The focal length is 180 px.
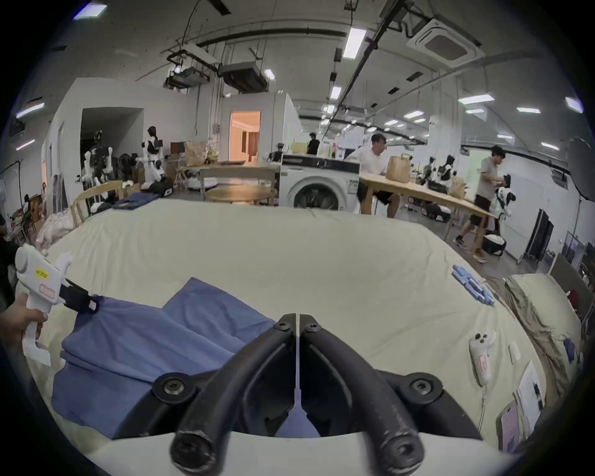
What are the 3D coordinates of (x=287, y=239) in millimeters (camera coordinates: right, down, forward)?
(-33, 4, 575)

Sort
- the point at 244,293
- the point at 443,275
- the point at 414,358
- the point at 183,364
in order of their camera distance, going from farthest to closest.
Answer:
1. the point at 443,275
2. the point at 244,293
3. the point at 414,358
4. the point at 183,364

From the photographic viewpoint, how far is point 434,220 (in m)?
3.183

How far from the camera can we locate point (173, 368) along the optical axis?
0.168 metres

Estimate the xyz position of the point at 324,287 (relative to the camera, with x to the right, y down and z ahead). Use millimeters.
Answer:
(60, 110, 379)

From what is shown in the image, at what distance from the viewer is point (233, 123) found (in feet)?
17.742

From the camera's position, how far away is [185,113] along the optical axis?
399.2 centimetres

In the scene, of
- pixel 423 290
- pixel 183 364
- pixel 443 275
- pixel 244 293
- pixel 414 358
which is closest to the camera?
pixel 183 364

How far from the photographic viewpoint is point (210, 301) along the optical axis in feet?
0.960

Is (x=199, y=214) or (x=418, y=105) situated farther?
(x=418, y=105)

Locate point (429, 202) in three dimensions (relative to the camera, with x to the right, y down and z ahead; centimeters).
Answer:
(300.2, -80.4, 322.6)

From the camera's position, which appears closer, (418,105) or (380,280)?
(380,280)

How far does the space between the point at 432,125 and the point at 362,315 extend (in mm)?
7214

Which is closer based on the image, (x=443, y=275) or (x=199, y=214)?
(x=443, y=275)

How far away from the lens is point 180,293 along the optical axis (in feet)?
0.966

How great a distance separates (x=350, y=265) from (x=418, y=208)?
4.463 meters

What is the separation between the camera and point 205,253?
0.450 m

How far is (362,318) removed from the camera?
12.01 inches

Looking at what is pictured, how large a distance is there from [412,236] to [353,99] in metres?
8.615

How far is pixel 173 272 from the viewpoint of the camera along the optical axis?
1.172ft

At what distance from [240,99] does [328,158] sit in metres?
5.992

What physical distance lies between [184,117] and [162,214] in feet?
19.040

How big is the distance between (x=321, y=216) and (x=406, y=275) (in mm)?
476
